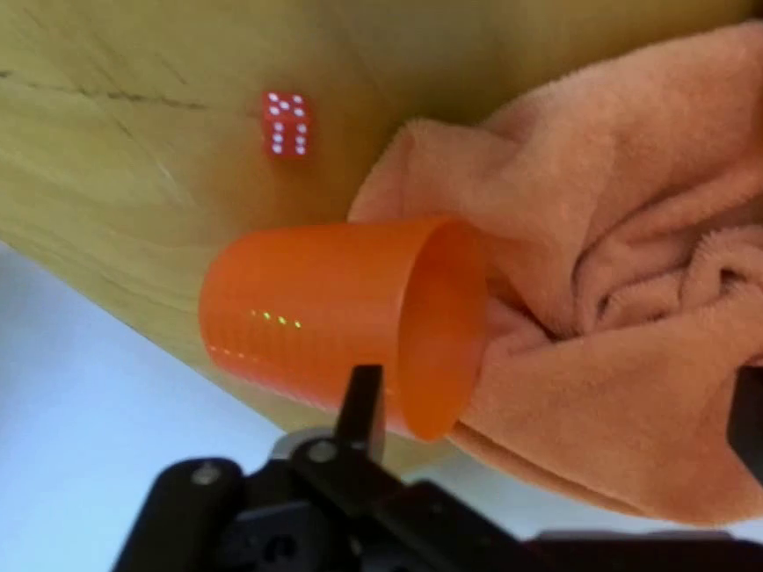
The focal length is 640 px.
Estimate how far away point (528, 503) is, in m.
0.461
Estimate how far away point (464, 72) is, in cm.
21.5
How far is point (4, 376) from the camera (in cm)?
83.4
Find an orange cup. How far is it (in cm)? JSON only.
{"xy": [306, 298], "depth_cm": 19.8}
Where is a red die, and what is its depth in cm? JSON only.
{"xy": [286, 124], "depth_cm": 20.0}
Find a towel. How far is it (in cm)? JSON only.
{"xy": [658, 177], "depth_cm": 23.4}
